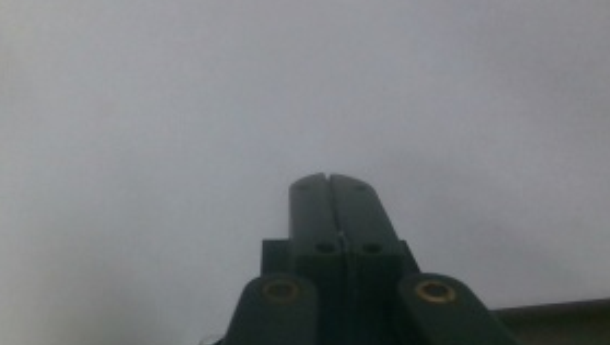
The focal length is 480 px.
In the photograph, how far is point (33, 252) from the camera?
6.04 inches

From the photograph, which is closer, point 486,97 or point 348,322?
point 348,322

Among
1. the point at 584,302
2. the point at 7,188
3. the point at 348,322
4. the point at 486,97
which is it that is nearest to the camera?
the point at 348,322

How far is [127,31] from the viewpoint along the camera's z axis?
0.579 feet

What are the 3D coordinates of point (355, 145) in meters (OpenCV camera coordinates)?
(0.015, -0.008, 0.145)

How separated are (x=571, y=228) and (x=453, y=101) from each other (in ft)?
0.155

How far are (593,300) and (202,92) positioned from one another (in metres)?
0.129

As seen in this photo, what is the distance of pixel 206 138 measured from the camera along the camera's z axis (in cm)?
15.5

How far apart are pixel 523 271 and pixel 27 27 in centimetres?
19.8

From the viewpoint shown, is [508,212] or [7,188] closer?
[508,212]

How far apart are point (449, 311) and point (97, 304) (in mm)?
117

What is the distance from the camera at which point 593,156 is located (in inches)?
5.16

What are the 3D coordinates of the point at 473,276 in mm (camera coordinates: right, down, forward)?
(44, 28, 127)

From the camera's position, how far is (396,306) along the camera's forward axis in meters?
0.070

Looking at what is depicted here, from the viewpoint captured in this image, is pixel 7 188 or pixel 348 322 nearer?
pixel 348 322

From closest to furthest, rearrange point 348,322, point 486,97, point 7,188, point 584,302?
point 348,322
point 584,302
point 486,97
point 7,188

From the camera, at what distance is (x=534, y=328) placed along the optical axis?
3.71 inches

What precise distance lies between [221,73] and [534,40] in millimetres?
99

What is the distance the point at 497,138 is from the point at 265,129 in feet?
0.226

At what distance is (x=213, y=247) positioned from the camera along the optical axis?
0.468 feet

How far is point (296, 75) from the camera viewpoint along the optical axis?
15.7 centimetres

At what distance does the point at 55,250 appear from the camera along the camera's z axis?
0.499ft

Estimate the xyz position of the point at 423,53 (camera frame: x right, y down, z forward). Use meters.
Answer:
(0.037, -0.037, 0.151)
